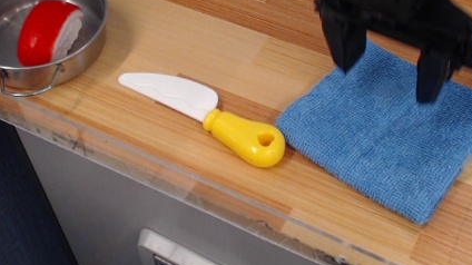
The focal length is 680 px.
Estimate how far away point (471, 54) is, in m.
0.37
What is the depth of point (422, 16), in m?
0.37
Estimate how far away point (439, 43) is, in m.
0.38
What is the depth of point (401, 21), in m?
0.37
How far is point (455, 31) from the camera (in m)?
0.36
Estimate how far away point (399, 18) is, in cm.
36.8
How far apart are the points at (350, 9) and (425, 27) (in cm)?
5.5
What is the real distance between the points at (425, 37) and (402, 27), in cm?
1.5
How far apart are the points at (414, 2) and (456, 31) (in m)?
0.03
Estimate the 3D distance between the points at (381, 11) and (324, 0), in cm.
4.8
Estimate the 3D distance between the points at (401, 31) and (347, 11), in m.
0.04
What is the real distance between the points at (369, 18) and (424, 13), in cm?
3.8
